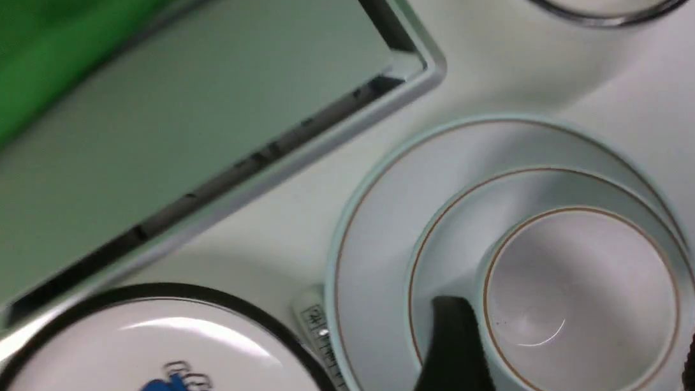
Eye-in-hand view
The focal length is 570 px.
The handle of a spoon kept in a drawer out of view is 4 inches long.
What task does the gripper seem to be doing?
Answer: Handling the stacked dishes
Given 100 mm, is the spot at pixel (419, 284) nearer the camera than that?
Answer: No.
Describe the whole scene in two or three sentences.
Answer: A white surface holds a stack of pale round dishes with thin brown rims, next to a round white dish with a dark rim and a blue design. A grey rectangular object with a raised edge lies at the upper left with something bright green over it, and part of a clear round rim shows at the top right. Dark gripper fingers reach in from the bottom and right edges.
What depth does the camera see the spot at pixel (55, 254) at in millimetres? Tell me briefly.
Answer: Maybe 287 mm.
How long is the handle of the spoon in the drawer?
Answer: The spoon's handle is 4 inches long.
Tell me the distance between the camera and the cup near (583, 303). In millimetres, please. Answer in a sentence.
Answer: I'd estimate 272 mm.
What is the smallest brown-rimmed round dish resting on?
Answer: Larger pale dishes with brown rims
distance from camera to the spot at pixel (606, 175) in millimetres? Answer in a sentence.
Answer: The spot at pixel (606, 175) sits about 273 mm away.
